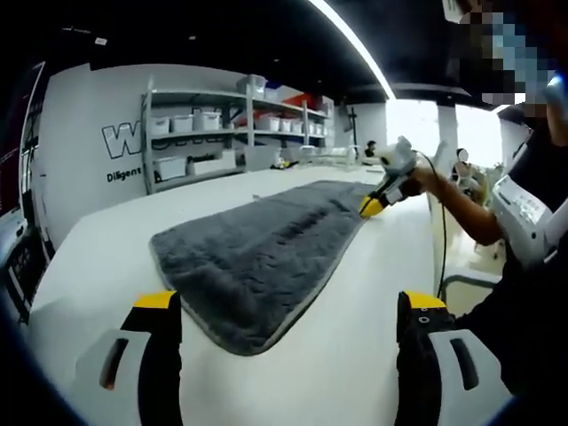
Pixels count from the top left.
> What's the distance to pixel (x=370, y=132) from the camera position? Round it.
210 in.
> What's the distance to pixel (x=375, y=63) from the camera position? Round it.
91 in.
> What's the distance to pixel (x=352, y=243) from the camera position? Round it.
11 in.
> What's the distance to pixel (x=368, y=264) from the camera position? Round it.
9 in.
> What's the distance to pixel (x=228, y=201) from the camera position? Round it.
22 in.
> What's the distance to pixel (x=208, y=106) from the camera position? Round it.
100 in.
